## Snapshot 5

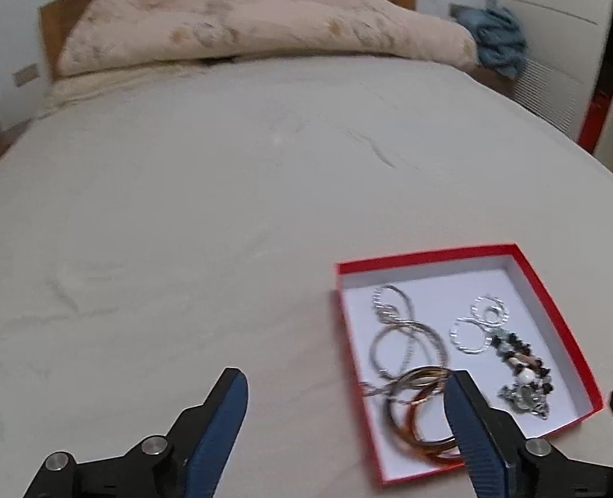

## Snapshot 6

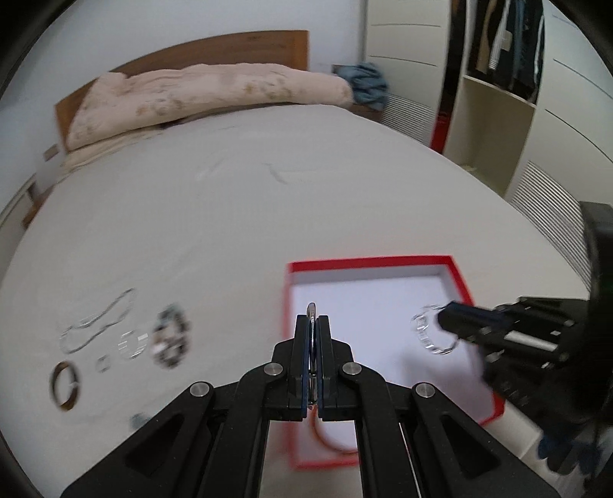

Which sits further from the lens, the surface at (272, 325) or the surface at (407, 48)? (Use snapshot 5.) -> surface at (407, 48)
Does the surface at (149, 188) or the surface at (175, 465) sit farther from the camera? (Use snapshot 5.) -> surface at (149, 188)
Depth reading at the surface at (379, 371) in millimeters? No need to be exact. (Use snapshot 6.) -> 214
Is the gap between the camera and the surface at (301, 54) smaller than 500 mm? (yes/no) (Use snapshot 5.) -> No.
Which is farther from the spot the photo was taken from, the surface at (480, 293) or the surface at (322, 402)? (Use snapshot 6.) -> surface at (480, 293)
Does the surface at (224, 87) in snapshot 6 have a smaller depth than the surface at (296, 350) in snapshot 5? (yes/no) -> No.
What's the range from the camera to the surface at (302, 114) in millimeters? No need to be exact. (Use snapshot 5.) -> 730
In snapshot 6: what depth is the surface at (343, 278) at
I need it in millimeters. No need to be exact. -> 285
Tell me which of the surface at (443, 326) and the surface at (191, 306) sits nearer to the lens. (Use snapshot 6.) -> surface at (443, 326)
